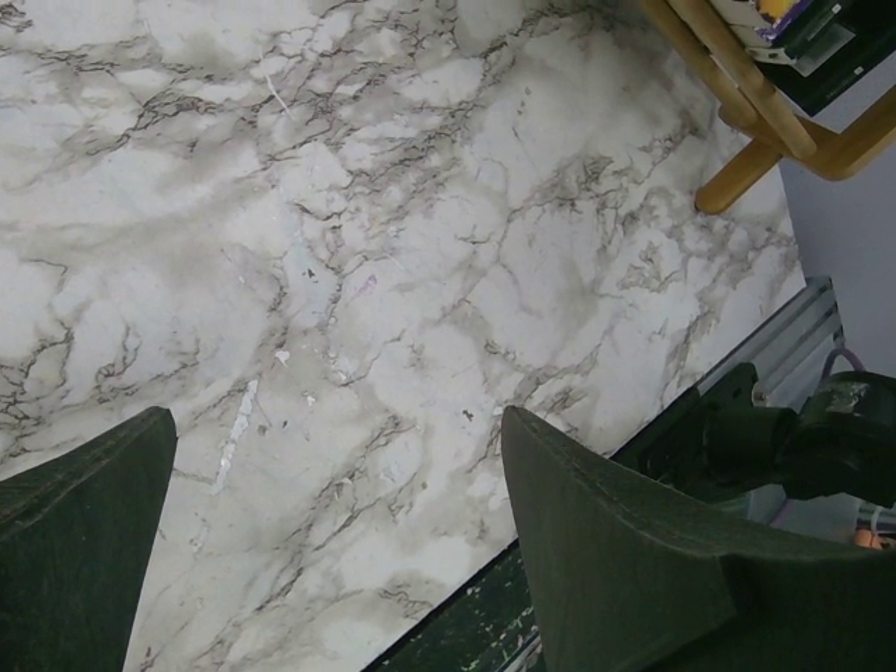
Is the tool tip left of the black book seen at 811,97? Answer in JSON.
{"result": true}
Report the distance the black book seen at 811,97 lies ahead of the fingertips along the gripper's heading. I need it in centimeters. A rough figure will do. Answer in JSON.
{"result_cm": 31}
